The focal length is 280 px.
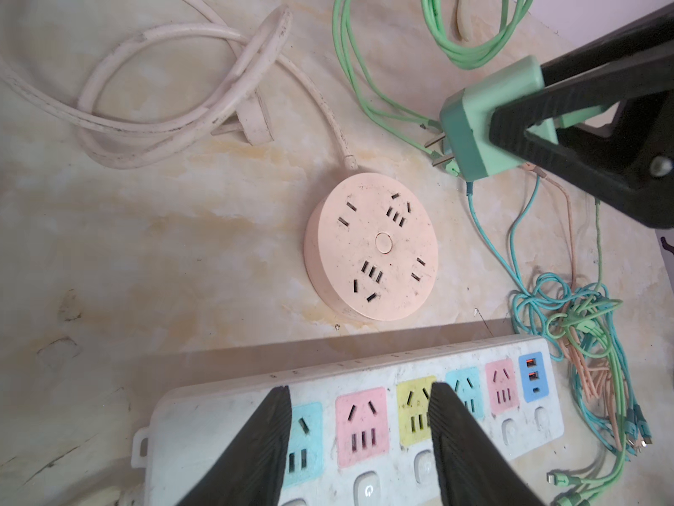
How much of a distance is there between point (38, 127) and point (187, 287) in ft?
0.35

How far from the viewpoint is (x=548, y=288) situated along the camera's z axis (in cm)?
31.8

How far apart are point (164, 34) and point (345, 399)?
0.790ft

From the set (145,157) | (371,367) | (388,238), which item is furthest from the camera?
(388,238)

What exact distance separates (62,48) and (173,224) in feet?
0.36

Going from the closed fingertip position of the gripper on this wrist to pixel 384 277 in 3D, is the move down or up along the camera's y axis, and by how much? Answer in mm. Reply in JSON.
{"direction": "up", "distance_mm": 31}

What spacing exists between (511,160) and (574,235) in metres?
0.34

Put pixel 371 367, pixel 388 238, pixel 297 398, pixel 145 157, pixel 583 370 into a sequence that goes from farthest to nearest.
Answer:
pixel 583 370, pixel 388 238, pixel 371 367, pixel 297 398, pixel 145 157

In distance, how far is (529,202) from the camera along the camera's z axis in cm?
32.5

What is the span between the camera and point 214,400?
14.1 centimetres

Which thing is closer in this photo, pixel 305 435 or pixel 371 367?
pixel 305 435

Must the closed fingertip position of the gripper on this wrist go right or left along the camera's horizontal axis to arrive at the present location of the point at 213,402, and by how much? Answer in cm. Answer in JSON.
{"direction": "left", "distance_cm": 6.4}

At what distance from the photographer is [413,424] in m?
0.18

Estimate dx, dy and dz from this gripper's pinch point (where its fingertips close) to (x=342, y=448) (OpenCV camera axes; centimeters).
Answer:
(-0.3, 5.4, 6.5)

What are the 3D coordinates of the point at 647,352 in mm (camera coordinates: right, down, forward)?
(460, 139, 388)

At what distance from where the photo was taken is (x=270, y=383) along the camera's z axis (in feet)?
0.51

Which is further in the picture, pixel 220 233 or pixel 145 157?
pixel 220 233

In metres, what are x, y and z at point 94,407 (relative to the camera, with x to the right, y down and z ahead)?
(-0.115, 0.069, 0.148)

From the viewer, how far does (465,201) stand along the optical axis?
0.942 feet

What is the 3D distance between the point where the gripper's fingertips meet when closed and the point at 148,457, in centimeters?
9.9

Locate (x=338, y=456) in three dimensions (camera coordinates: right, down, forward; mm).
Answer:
(1, 103, 159)

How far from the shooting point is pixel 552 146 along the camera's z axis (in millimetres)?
116

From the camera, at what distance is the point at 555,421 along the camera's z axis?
0.23 meters

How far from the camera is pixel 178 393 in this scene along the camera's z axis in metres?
0.15

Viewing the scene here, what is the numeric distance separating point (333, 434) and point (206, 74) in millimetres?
231

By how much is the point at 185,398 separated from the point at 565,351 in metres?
0.35
